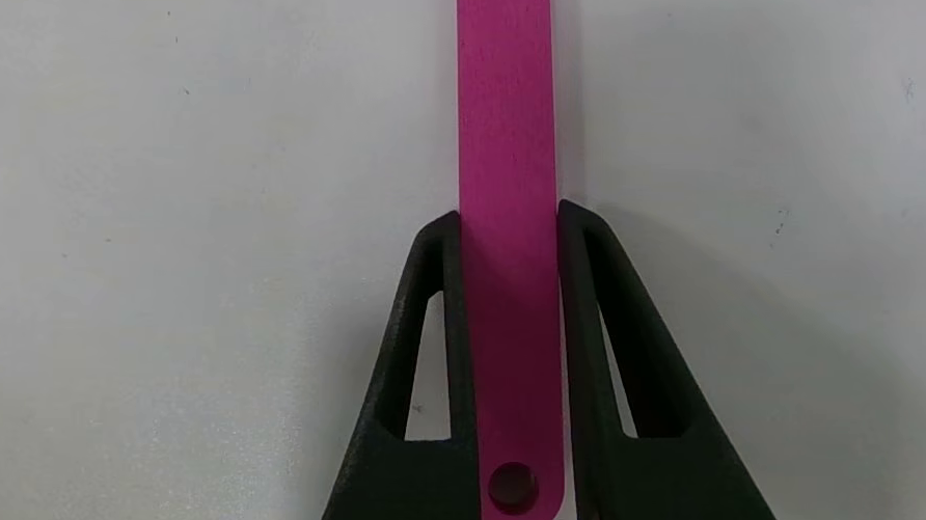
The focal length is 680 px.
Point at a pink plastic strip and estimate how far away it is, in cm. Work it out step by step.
Pixel: (505, 27)
Endpoints: (460, 208), (555, 205)
Size in pixels = √((555 − 460)² + (208 − 205)²) = 95 px
True size ≈ 1.7 cm
Distance from the camera = focal length × true size / size in pixels = 680 × 1.7 / 95 = 12.2 cm
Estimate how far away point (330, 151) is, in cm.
13.6
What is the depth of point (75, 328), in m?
0.14
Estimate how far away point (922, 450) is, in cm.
11.8
